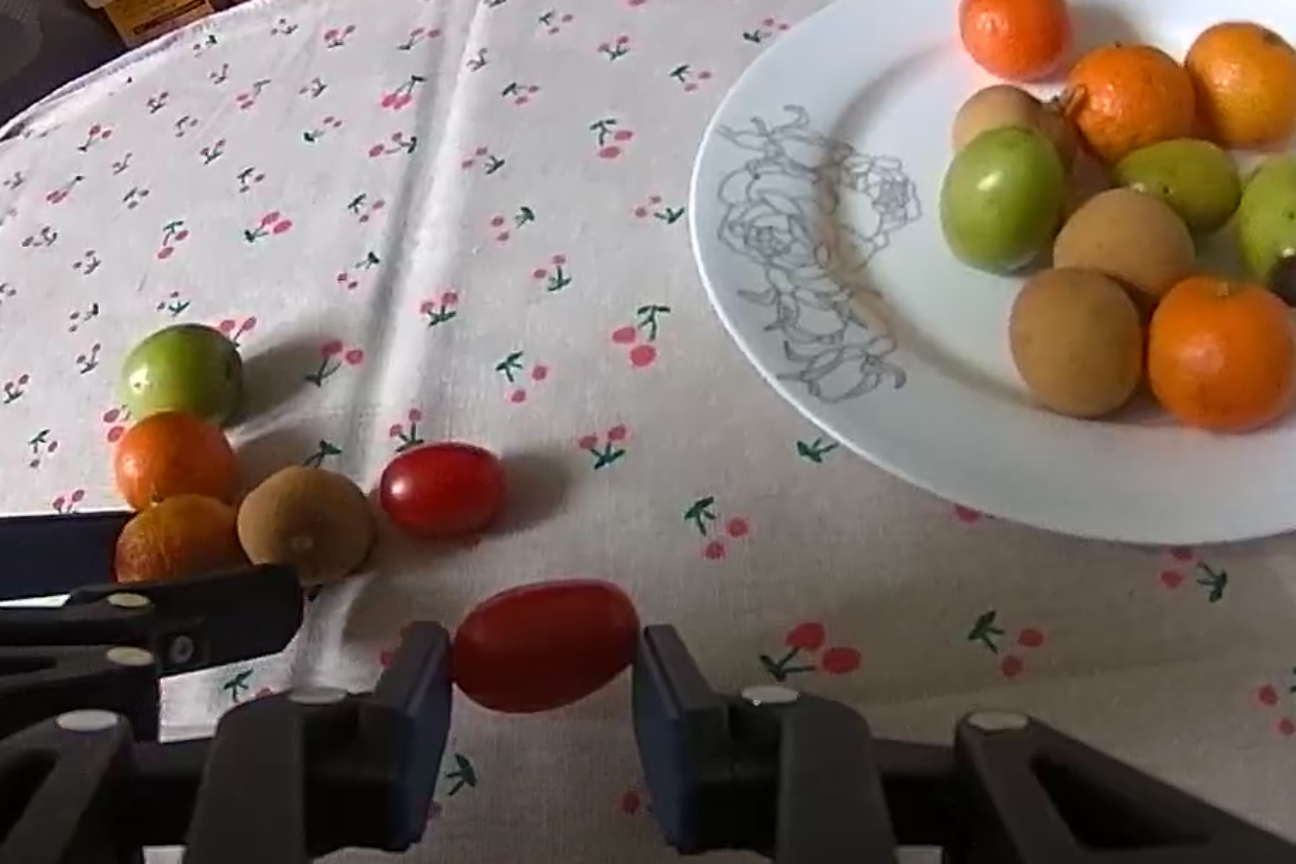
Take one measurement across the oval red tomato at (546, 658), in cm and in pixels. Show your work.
True size ~ 1.8 cm
Edges: (537, 584), (553, 708)
Size in pixels = sqrt((553 - 537)**2 + (708 - 584)**2) = 125 px
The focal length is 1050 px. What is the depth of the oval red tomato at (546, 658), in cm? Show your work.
Distance from the camera = focal length * true size / size in pixels = 1050 * 1.8 / 125 = 15.1 cm
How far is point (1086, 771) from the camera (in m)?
0.07
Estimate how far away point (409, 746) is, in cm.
10.1
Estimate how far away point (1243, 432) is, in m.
0.16
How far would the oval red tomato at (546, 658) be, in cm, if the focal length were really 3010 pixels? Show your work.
Distance from the camera = focal length * true size / size in pixels = 3010 * 1.8 / 125 = 43.3 cm
